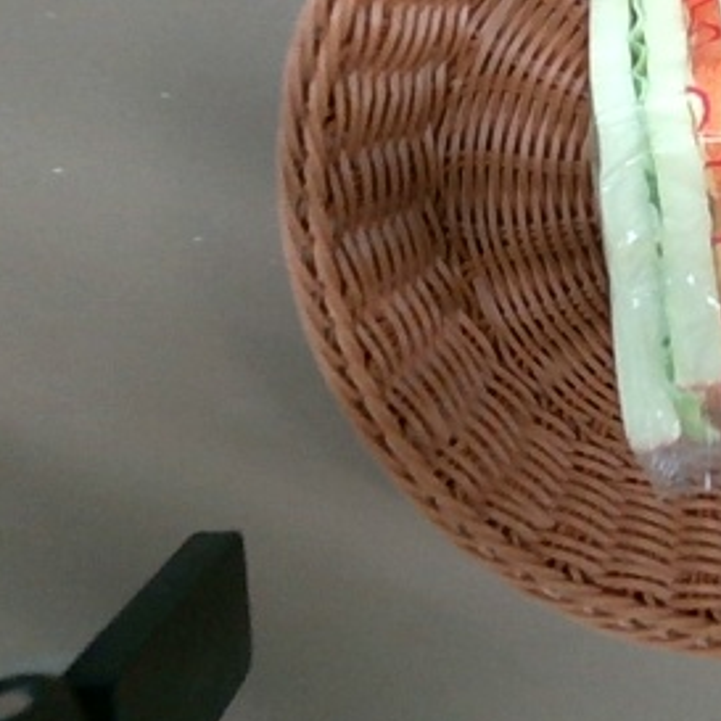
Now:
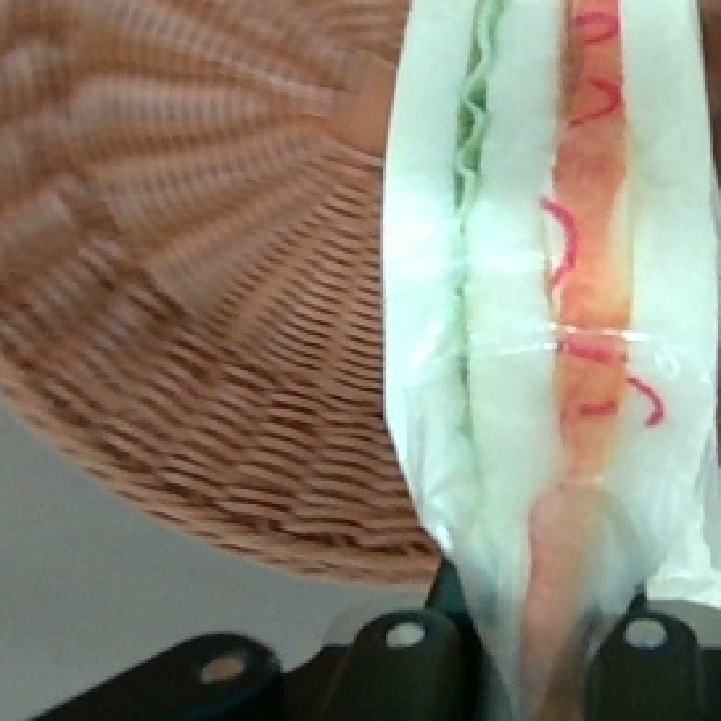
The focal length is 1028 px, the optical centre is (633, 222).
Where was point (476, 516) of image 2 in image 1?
moved
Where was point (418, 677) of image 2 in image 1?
on the gripper
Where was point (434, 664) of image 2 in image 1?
on the gripper
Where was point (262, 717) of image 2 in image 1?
on the gripper
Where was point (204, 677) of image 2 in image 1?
on the gripper
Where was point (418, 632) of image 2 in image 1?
on the gripper
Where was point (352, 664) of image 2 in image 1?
on the gripper
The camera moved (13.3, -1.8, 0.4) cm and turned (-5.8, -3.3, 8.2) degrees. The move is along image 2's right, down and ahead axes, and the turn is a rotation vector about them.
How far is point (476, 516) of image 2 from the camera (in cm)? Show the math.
Same point in image 1: it moved, so can't triangulate
Estimated depth ≈ 13.2 cm
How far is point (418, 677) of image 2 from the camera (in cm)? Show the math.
Same point in image 1: it moves with the camera, so can't triangulate
Estimated depth ≈ 10.8 cm
